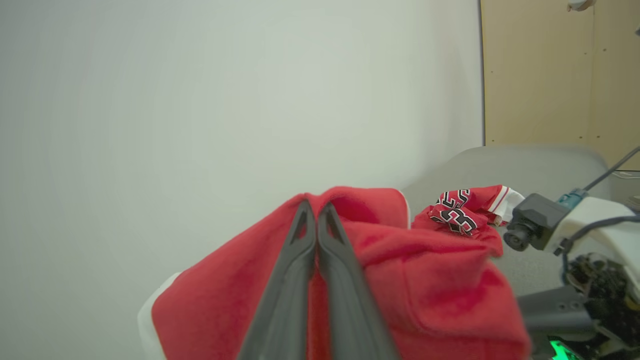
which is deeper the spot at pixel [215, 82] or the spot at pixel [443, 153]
spot at pixel [443, 153]

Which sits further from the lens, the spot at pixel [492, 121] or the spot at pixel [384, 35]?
spot at pixel [492, 121]

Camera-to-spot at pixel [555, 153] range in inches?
37.2

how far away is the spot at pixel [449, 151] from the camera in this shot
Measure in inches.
59.7

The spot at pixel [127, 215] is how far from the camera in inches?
22.6

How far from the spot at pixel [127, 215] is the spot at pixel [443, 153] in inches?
61.0

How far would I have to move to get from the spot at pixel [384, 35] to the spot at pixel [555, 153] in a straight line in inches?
33.7

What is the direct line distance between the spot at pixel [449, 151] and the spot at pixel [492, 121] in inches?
14.1

